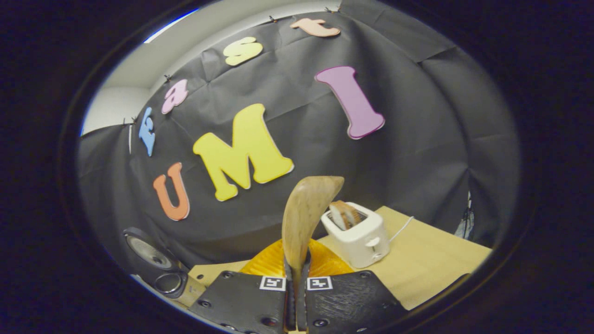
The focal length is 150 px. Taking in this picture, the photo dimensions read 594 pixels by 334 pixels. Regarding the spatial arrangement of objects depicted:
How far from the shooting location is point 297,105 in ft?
1.520

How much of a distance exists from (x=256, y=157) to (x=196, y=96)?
50.0 centimetres

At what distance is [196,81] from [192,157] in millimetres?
472

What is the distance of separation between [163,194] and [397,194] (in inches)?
45.25

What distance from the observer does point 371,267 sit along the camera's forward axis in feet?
1.084

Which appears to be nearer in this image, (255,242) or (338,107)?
(338,107)

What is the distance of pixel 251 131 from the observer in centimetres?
49.6

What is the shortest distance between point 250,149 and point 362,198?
0.456m

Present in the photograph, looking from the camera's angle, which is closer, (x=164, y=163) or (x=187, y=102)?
(x=187, y=102)

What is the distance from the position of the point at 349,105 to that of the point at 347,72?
173 millimetres

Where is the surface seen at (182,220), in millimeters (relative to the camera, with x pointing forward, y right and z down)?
(608, -580, 227)

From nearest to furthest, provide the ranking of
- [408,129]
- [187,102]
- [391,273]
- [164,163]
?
[391,273] → [408,129] → [187,102] → [164,163]

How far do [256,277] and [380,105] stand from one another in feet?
2.011

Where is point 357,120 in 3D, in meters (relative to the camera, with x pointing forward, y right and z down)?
(0.445, 0.212, -0.232)

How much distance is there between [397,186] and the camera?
0.510 m

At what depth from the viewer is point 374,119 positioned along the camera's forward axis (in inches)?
17.25

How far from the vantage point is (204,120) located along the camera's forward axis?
0.516 metres

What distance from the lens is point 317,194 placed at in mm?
90

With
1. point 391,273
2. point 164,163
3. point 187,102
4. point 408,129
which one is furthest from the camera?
point 164,163

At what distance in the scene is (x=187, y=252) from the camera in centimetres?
66.7

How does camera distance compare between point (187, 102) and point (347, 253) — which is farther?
point (187, 102)

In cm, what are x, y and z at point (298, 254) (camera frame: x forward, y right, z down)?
(9.0, 0.3, 5.4)

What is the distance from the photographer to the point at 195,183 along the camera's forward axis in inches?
22.44
